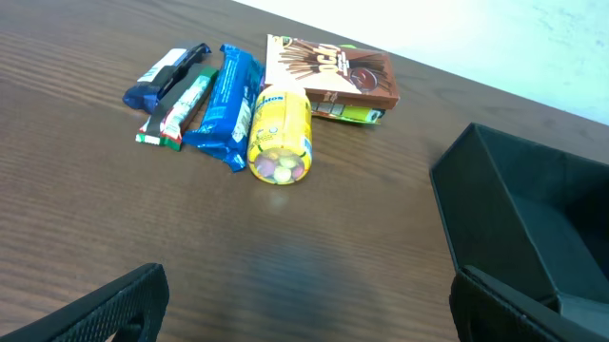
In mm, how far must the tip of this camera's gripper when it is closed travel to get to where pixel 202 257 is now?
154

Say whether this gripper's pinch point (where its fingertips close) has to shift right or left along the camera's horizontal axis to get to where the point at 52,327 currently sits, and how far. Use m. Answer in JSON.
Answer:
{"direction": "left", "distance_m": 0.047}

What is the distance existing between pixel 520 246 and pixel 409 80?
380 mm

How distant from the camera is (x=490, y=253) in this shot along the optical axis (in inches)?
9.70

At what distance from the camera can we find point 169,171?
0.873 feet

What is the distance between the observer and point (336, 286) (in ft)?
0.793

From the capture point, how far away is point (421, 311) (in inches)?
9.81

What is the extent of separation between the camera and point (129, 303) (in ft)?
0.253

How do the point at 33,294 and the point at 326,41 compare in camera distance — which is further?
the point at 326,41

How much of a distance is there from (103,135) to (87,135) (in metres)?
0.012

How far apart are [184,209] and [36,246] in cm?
9.3

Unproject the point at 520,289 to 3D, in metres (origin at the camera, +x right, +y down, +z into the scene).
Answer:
(0.147, 0.081, 0.211)

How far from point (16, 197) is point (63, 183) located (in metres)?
0.027

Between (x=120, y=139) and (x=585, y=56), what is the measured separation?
2.665 feet

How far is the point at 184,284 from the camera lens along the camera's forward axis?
8.27 inches

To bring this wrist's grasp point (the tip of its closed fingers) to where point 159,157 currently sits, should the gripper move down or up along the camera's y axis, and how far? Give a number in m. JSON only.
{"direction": "up", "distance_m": 0.047}

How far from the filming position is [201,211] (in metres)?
0.250

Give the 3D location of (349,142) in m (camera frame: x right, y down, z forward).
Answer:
(0.050, -0.034, 0.367)

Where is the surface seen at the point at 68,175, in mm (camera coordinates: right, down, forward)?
(-185, 3, 236)

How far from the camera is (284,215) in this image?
272mm

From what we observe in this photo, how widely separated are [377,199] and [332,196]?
0.050 meters

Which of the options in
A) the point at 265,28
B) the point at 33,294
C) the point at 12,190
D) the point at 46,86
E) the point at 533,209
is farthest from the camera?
the point at 265,28

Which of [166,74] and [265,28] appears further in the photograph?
[265,28]

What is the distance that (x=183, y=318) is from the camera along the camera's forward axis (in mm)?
196

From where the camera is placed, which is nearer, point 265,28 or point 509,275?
point 509,275

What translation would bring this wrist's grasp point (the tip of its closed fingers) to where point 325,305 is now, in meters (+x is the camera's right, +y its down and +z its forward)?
(0.015, 0.066, 0.134)

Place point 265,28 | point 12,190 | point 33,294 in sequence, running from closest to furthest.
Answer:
point 33,294
point 12,190
point 265,28
